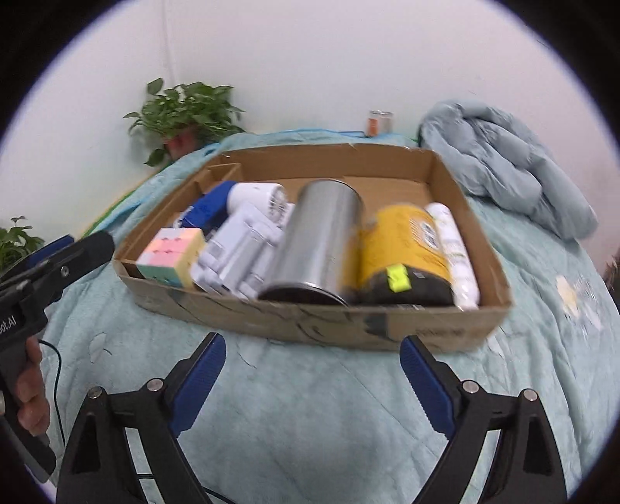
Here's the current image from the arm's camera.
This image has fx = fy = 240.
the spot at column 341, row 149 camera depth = 0.449m
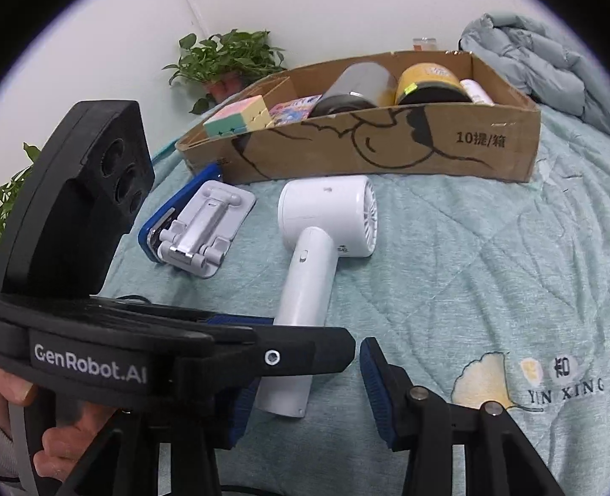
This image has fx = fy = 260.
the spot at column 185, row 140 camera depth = 0.363m
